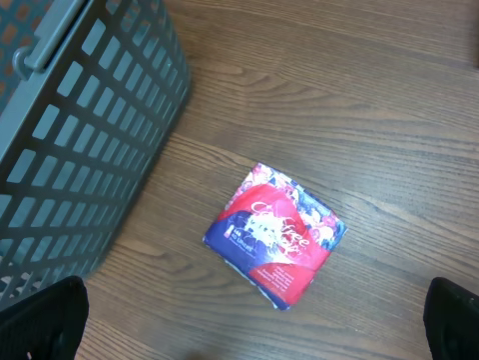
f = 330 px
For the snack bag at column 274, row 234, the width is 13 cm.
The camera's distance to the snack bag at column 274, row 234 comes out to 37 cm.
